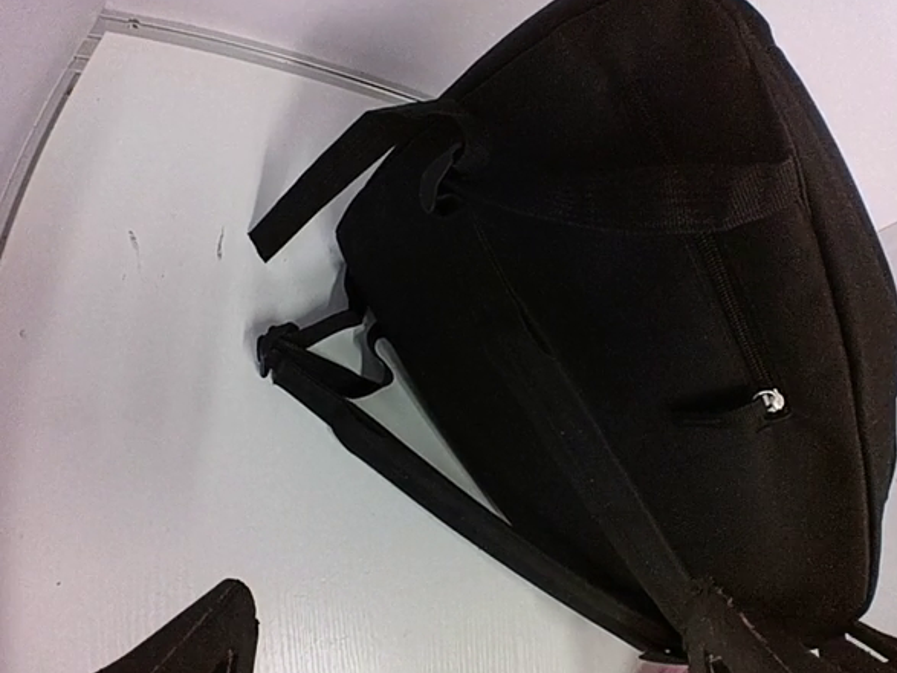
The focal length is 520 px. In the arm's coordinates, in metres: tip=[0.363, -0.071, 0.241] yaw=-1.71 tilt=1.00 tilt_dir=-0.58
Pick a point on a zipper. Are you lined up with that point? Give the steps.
Zipper: pixel (761, 378)
Where the gripper would land if it went straight down: (258, 569)
Gap right in the image ≈ 0.149 m
Gap up in the image ≈ 0.080 m
Image right, in the arm's axes = (cos(yaw), sin(yaw)) = (cos(-1.71), sin(-1.71)) = (-0.139, -0.990)
Image up, in the arm's axes = (-sin(yaw), cos(yaw)) = (0.990, -0.139)
Move = gap right × image right + gap up × image up = 0.149 × (-0.139, -0.990) + 0.080 × (0.990, -0.139) = (0.058, -0.159) m
Target = tip + move = (0.363, -0.071) + (0.058, -0.159) = (0.421, -0.230) m
Distance to move = √(0.058² + (-0.159)²) = 0.169 m
Lined up (within 0.02 m)? 0.169 ≥ 0.02, so no
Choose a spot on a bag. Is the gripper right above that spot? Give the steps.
Bag: pixel (616, 263)
Where the gripper would land if it went straight down: (258, 569)
Gap right in the image ≈ 0.092 m
Gap up in the image ≈ 0.130 m
Image right, in the arm's axes = (cos(yaw), sin(yaw)) = (cos(-1.71), sin(-1.71)) = (-0.139, -0.990)
Image up, in the arm's axes = (-sin(yaw), cos(yaw)) = (0.990, -0.139)
Move = gap right × image right + gap up × image up = 0.092 × (-0.139, -0.990) + 0.130 × (0.990, -0.139) = (0.116, -0.109) m
Target = tip + move = (0.363, -0.071) + (0.116, -0.109) = (0.479, -0.180) m
Distance to move = √(0.116² + (-0.109)²) = 0.159 m
Lined up (within 0.02 m)? 0.159 ≥ 0.02, so no
